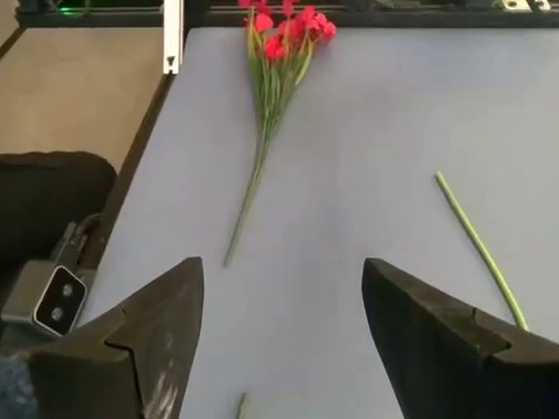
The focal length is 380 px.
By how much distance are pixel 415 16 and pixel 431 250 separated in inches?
12.92

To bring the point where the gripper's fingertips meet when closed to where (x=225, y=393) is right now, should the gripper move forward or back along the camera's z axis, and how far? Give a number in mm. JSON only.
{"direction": "forward", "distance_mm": 147}

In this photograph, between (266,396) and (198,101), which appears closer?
(266,396)

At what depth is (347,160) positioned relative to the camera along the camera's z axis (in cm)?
37.3

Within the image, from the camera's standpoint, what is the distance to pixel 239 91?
1.434 feet

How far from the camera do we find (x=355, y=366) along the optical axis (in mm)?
266

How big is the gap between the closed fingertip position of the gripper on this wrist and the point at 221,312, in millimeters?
197

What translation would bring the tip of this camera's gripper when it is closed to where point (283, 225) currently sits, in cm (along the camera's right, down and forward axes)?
(0.0, -0.5, 22.4)

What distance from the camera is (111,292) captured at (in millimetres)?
300

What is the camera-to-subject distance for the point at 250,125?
0.404 meters

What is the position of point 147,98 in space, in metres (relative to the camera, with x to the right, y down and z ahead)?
(-0.168, -0.141, 0.462)

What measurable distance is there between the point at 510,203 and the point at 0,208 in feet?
1.717

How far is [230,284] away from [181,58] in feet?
1.046

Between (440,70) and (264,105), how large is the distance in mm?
209

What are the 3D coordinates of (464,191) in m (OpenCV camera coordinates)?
(0.165, -0.016, 0.348)

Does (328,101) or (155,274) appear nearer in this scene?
(155,274)

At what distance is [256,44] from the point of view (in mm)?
442

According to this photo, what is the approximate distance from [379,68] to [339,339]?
32.2 cm

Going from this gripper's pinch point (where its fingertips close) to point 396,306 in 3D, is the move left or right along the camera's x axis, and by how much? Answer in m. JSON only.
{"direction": "right", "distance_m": 0.023}

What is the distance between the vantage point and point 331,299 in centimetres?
29.4

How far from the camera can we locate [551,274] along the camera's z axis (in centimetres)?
30.2

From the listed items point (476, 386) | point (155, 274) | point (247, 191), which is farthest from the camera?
point (247, 191)

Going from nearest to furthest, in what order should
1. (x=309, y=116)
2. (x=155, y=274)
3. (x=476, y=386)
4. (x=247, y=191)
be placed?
(x=476, y=386) < (x=155, y=274) < (x=247, y=191) < (x=309, y=116)

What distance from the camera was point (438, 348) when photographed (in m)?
0.071

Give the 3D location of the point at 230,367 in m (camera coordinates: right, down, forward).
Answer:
(-0.036, 0.113, 0.267)

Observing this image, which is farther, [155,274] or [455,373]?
[155,274]

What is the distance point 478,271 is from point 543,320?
52 mm
